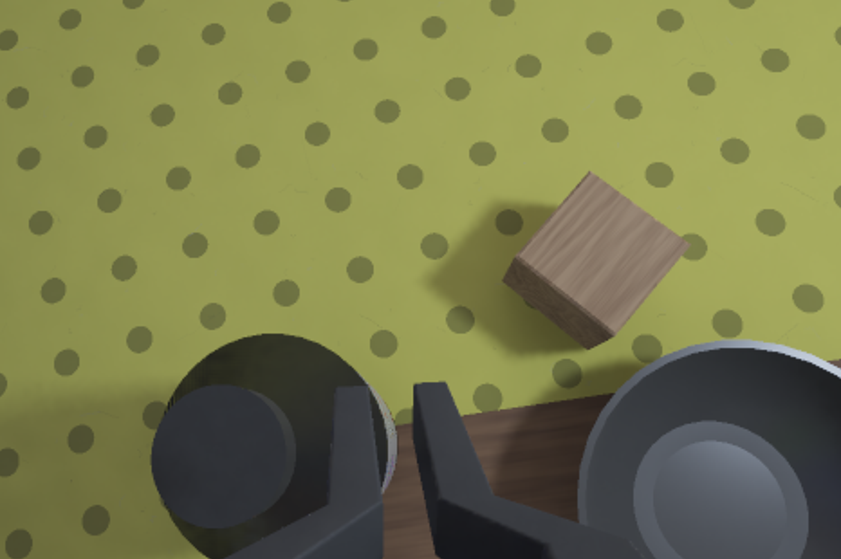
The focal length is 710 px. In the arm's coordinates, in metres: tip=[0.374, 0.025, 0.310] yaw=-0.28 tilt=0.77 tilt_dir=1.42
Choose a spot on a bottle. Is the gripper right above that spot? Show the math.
Bottle: at (253, 444)
Going straight down, the gripper lands at: (410, 427)
Gap right in the image ≈ -0.031 m
Gap up in the image ≈ -0.004 m
Image right, in the arm's axes = (cos(yaw), sin(yaw)) = (cos(-0.28), sin(-0.28)) = (0.961, -0.276)
Image up, in the arm's axes = (-sin(yaw), cos(yaw)) = (0.276, 0.961)
Move = gap right · image right + gap up · image up = -0.031 · (0.961, -0.276) + (-0.004) · (0.276, 0.961) = (-0.031, 0.005) m
Target = tip + move = (0.374, 0.025) + (-0.031, 0.005) = (0.343, 0.030) m
Length of the move = √((-0.031)² + 0.005²) = 0.031 m
Lined up (within 0.02 m)? 0.031 ≥ 0.02, so no
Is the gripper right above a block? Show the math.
Block: at (594, 262)
Going straight down, the gripper lands at: (410, 427)
Gap right in the image ≈ 0.079 m
Gap up in the image ≈ 0.060 m
Image right, in the arm's axes = (cos(yaw), sin(yaw)) = (cos(-0.28), sin(-0.28)) = (0.961, -0.276)
Image up, in the arm's axes = (-sin(yaw), cos(yaw)) = (0.276, 0.961)
Move = gap right · image right + gap up · image up = 0.079 · (0.961, -0.276) + 0.060 · (0.276, 0.961) = (0.092, 0.036) m
Target = tip + move = (0.374, 0.025) + (0.092, 0.036) = (0.466, 0.061) m
Length of the move = √(0.092² + 0.036²) = 0.099 m
Lined up (within 0.02 m)? 0.099 ≥ 0.02, so no
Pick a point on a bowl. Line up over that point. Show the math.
Bowl: at (766, 500)
Going straight down, the gripper lands at: (410, 427)
Gap right in the image ≈ 0.146 m
Gap up in the image ≈ -0.037 m
Image right, in the arm's axes = (cos(yaw), sin(yaw)) = (cos(-0.28), sin(-0.28)) = (0.961, -0.276)
Image up, in the arm's axes = (-sin(yaw), cos(yaw)) = (0.276, 0.961)
Move = gap right · image right + gap up · image up = 0.146 · (0.961, -0.276) + (-0.037) · (0.276, 0.961) = (0.130, -0.076) m
Target = tip + move = (0.374, 0.025) + (0.130, -0.076) = (0.504, -0.051) m
Length of the move = √(0.130² + (-0.076)²) = 0.151 m
Already lined up (within 0.02 m)? 0.151 ≥ 0.02, so no
